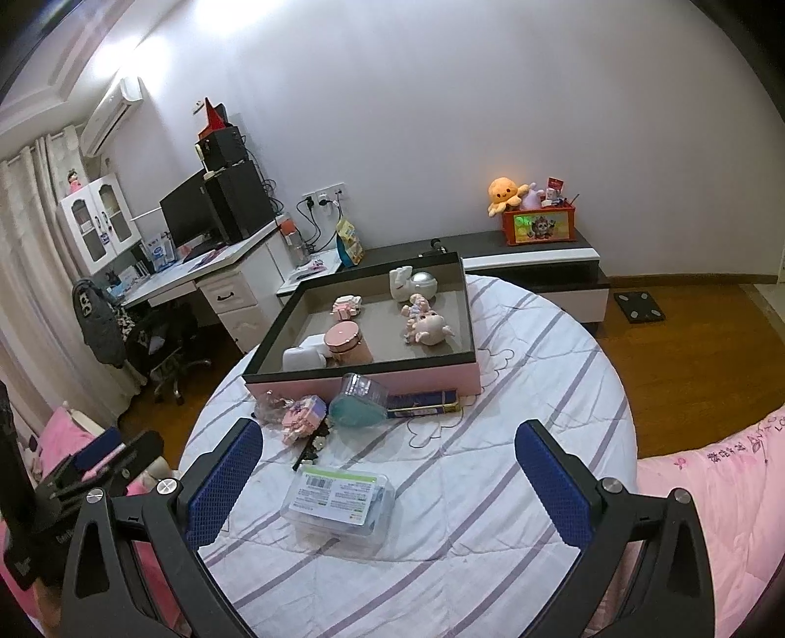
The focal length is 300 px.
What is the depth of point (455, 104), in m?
1.011
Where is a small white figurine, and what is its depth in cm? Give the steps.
Position in the image: (405, 284)
Endpoints: (390, 285), (436, 280)
Size in the image = √((436 - 390)² + (285 - 280)²) = 46 px
Real size ≈ 6.8 cm
Distance = focal length · real size / size in the image = 300 · 6.8 / 46 = 44.3 cm
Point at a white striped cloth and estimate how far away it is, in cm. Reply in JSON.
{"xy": [472, 557], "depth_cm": 17.4}
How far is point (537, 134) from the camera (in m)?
1.006
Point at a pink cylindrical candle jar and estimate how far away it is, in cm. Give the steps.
Position in the image: (344, 339)
Endpoints: (332, 353), (363, 339)
Size in the image = √((363 - 332)² + (353 - 339)²) = 34 px
Real size ≈ 4.0 cm
Distance = focal length · real size / size in the image = 300 · 4.0 / 34 = 35.3 cm
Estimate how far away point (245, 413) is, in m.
0.367
